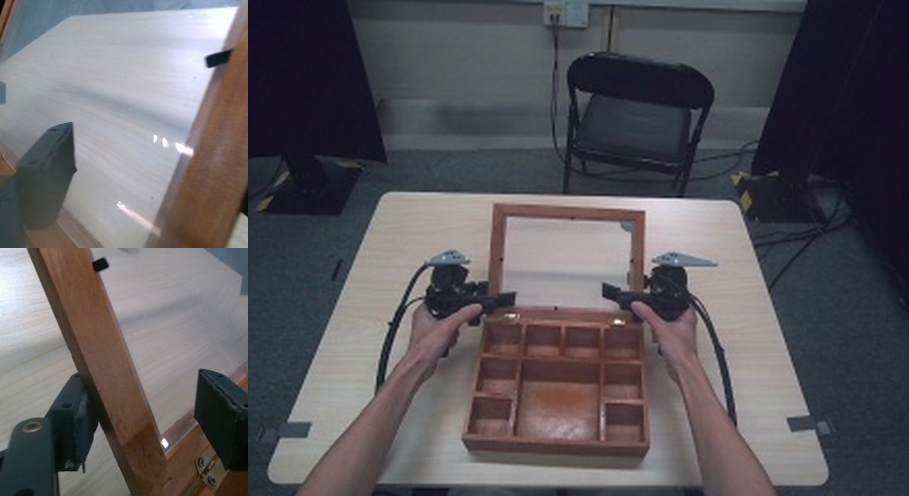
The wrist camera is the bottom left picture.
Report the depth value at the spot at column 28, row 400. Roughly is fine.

Roughly 6 inches.

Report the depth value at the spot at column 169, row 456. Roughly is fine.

Roughly 4 inches.

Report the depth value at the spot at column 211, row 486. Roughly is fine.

Roughly 4 inches.

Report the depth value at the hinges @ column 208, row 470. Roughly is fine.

Roughly 4 inches.

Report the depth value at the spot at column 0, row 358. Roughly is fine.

Roughly 6 inches.

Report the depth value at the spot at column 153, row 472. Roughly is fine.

Roughly 3 inches.

